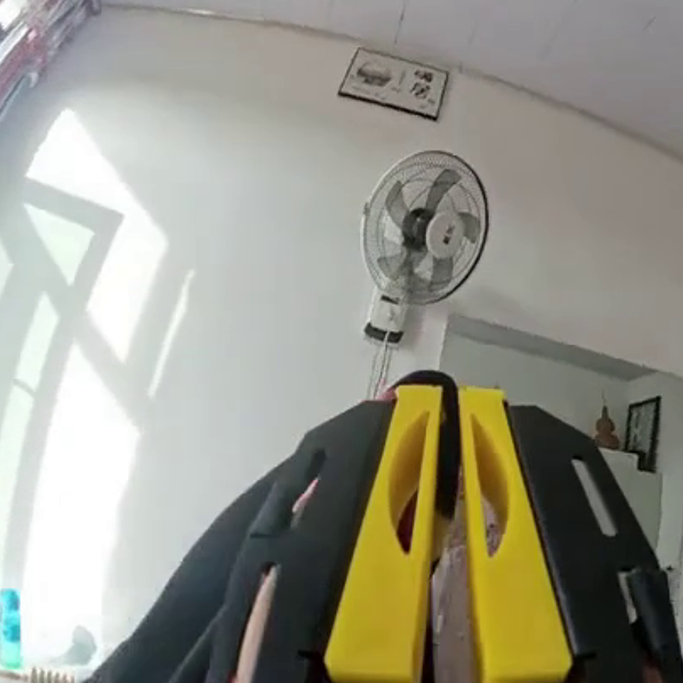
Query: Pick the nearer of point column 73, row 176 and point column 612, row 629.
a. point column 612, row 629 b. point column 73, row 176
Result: a
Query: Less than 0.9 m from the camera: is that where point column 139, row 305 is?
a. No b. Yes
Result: a
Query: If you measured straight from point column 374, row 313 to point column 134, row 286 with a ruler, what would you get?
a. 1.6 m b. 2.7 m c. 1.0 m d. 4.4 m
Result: c
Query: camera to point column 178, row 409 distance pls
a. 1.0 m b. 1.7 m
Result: b
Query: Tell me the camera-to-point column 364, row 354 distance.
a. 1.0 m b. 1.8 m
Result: b
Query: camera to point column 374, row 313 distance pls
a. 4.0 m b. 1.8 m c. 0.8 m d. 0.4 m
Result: b
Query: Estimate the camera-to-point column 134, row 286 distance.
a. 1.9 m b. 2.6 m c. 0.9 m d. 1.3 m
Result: a
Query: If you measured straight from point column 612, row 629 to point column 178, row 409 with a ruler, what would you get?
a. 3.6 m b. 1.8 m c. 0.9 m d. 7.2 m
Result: b
